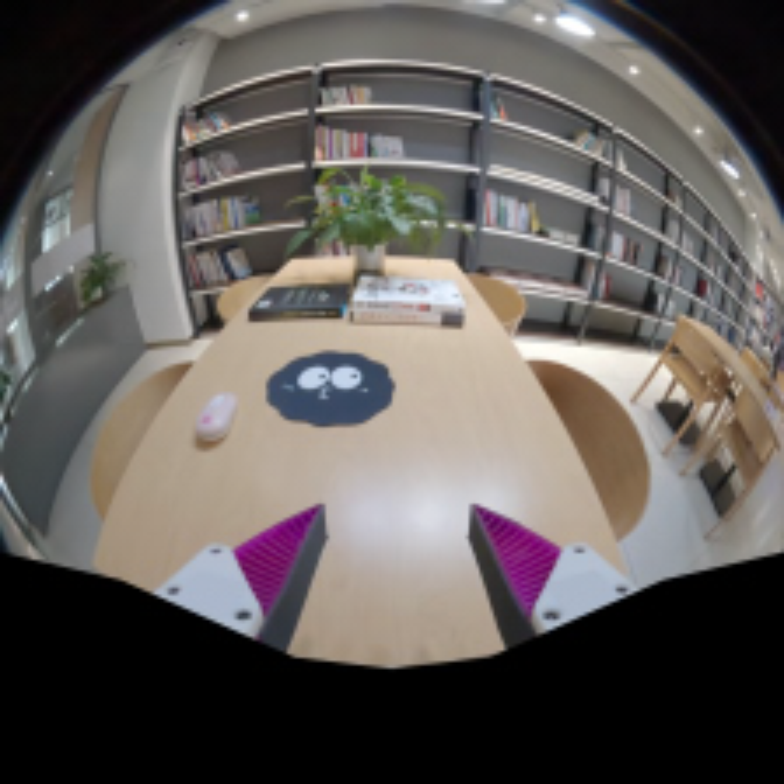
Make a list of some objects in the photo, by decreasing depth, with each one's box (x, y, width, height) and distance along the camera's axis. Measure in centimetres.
1. white book: [385, 136, 17, 22], 156.4 cm
2. wooden chair: [469, 273, 59, 63], 106.1 cm
3. wooden chair: [217, 276, 53, 46], 103.3 cm
4. black book: [248, 284, 102, 38], 73.7 cm
5. white book: [350, 276, 116, 36], 72.7 cm
6. white book: [350, 308, 116, 18], 69.7 cm
7. wooden chair: [528, 360, 123, 179], 53.5 cm
8. black mouse pad: [266, 354, 130, 73], 49.9 cm
9. white computer mouse: [196, 392, 42, 49], 39.0 cm
10. wooden table: [94, 259, 532, 406], 27.1 cm

